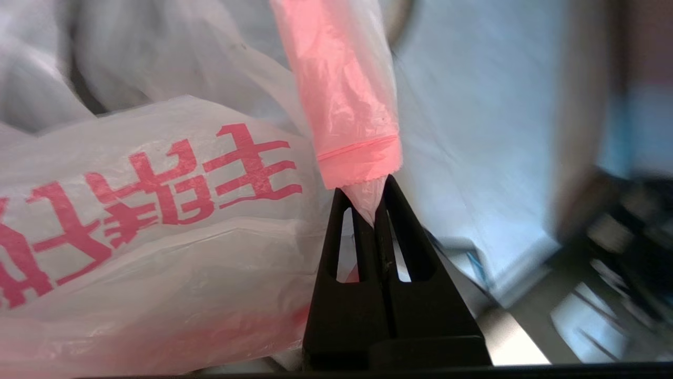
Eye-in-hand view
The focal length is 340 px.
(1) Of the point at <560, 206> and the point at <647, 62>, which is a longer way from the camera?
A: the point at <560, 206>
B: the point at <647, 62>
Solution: A
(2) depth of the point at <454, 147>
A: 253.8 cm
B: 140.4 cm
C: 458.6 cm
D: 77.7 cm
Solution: D
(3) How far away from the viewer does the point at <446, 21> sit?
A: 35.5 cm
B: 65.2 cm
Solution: B
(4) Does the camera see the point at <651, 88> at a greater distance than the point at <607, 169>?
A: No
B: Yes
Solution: A
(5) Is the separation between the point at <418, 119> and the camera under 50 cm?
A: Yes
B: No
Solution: B
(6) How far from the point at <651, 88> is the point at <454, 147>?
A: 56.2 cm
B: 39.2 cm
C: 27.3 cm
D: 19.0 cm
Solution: A
